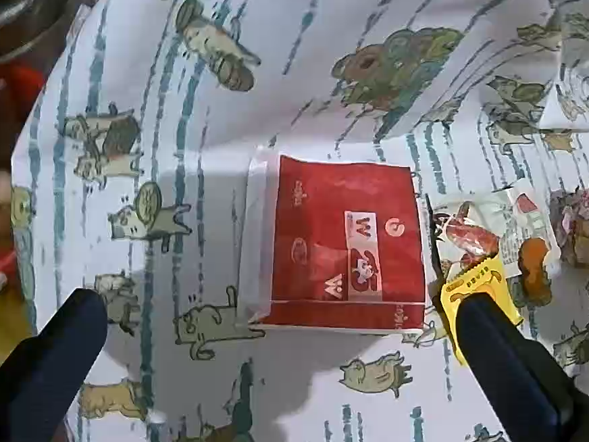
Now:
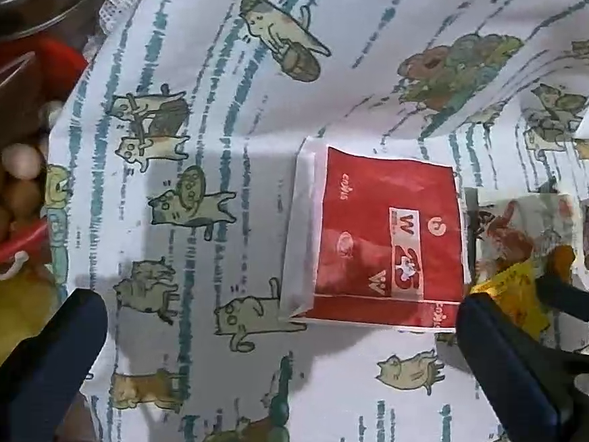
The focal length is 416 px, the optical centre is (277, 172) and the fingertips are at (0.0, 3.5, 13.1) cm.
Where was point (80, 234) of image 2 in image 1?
[45, 251]
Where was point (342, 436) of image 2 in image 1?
out of view
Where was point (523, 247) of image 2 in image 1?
[489, 243]
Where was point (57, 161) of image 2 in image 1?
[20, 182]
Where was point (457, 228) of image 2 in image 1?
[416, 228]
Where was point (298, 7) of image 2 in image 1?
[228, 19]
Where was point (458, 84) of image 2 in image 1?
[399, 82]
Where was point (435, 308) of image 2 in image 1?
[395, 309]
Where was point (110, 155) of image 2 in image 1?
[69, 174]
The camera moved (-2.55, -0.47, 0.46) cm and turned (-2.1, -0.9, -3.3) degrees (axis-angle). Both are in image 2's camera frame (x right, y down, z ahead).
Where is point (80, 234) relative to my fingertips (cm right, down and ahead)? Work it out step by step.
Match in image 1: (45, 251)
Lens distortion: too large to triangulate
Estimated depth ≈ 22.2 cm
Right of the camera ≈ -11.5 cm
Down from the camera ≈ 3.6 cm
From the fingertips = (right, down, depth) − fingertips = (-11.5, 3.6, 22.2) − (0.0, 3.5, 13.1) = (-11.5, 0.1, 9.1) cm
Between the fingers? no
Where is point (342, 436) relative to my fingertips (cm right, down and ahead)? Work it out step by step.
Match in image 1: out of view, so can't triangulate
Estimated depth ≈ 20.3 cm
Right of the camera ≈ 3.7 cm
Down from the camera ≈ 15.2 cm
From the fingertips = (right, down, depth) − fingertips = (3.7, 15.2, 20.3) − (0.0, 3.5, 13.1) = (3.7, 11.7, 7.2) cm
Between the fingers? no
